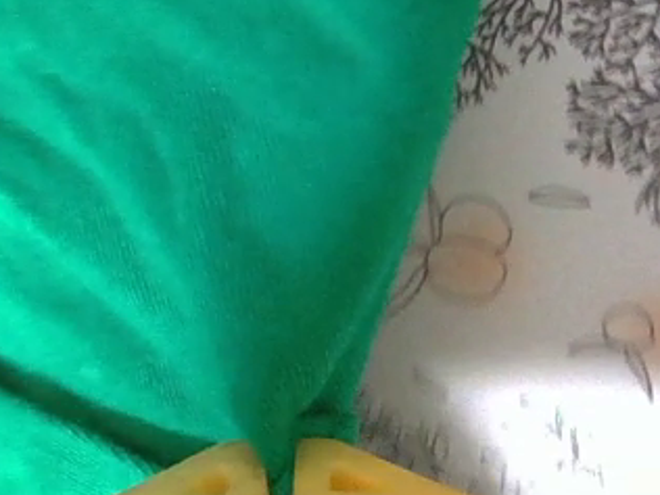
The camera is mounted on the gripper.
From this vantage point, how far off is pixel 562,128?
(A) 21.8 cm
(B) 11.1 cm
(B)
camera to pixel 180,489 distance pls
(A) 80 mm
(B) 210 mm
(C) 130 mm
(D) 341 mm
(A)
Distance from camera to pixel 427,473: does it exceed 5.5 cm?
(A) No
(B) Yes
(B)
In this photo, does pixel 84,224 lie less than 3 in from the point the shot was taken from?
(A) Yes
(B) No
(B)
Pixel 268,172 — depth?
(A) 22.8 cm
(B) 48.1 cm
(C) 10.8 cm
(C)
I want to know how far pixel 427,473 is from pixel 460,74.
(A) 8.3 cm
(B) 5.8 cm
(B)
